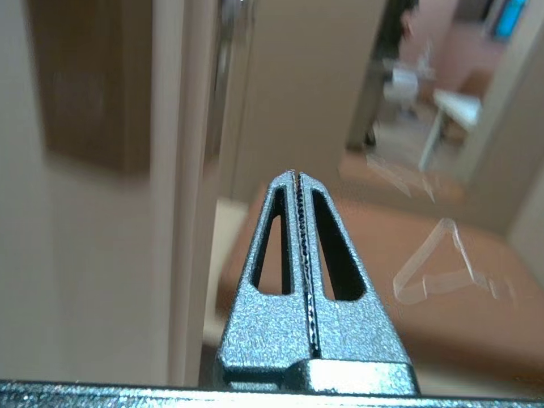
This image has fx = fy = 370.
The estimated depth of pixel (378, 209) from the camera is ninety-nine centimetres.
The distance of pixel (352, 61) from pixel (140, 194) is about eighty-two centimetres.
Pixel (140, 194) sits twenty-five centimetres from the camera.
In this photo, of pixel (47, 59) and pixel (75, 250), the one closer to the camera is pixel (47, 59).
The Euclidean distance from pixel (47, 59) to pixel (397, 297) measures sixty-seven centimetres.
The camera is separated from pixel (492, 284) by seventy-nine centimetres.
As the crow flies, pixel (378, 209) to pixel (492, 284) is thirty-one centimetres.
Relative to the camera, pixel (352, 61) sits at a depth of ninety-three centimetres.
